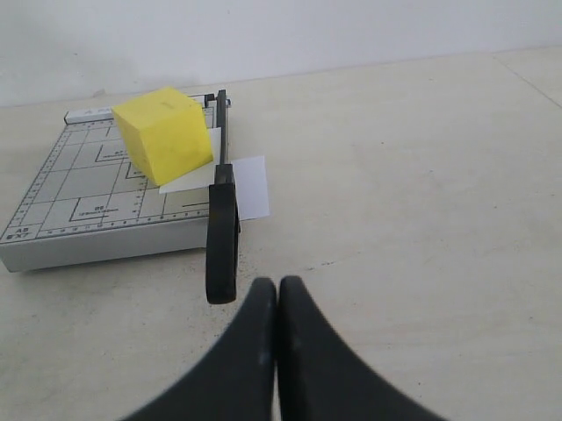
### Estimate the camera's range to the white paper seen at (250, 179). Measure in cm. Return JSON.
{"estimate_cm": 45.8}

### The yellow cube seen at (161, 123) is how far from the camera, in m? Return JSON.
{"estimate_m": 0.369}

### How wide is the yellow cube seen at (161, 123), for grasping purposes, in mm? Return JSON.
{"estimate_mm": 80}

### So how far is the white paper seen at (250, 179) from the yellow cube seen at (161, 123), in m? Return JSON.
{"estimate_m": 0.122}

